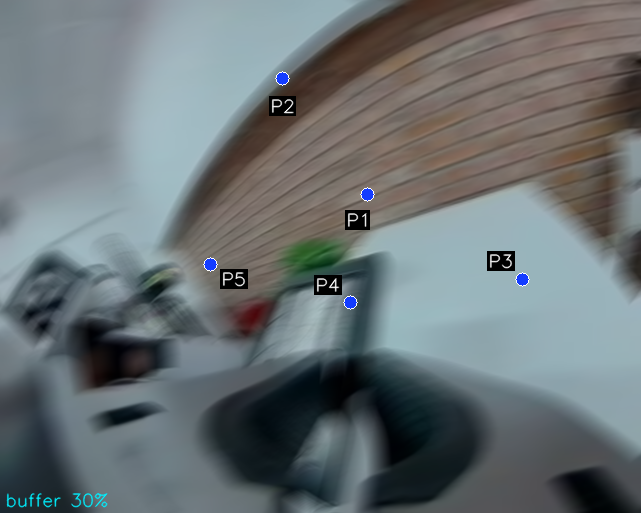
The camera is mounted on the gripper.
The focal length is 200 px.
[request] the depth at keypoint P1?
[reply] 30.0 in.
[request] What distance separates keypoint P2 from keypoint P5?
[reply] 68.1 in.
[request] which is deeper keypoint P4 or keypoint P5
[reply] Keypoint P5.
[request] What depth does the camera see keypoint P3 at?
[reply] 8.1 in.
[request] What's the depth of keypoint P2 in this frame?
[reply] 24.0 in.
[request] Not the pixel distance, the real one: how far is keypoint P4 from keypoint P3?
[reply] 10.8 in.
